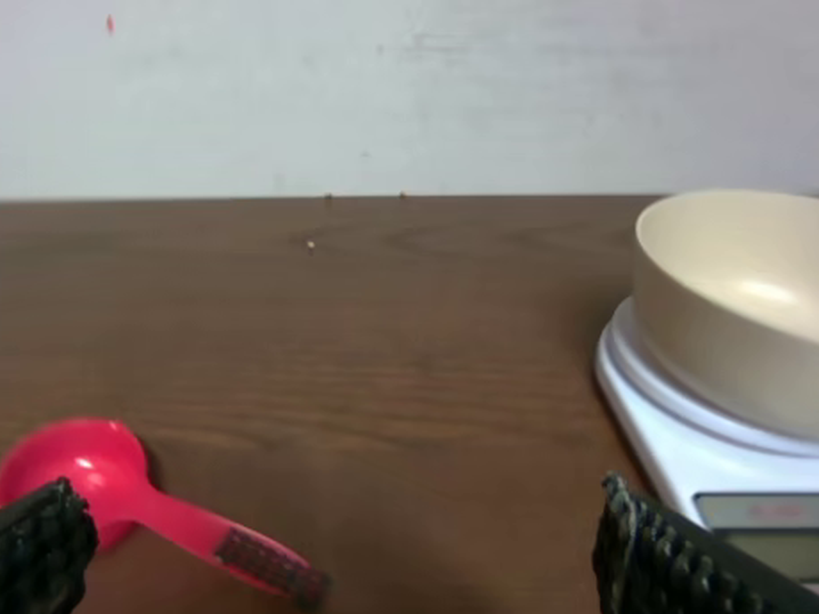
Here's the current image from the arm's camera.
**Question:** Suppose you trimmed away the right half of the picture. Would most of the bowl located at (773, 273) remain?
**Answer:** no

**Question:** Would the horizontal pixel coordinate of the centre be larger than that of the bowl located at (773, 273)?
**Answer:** no

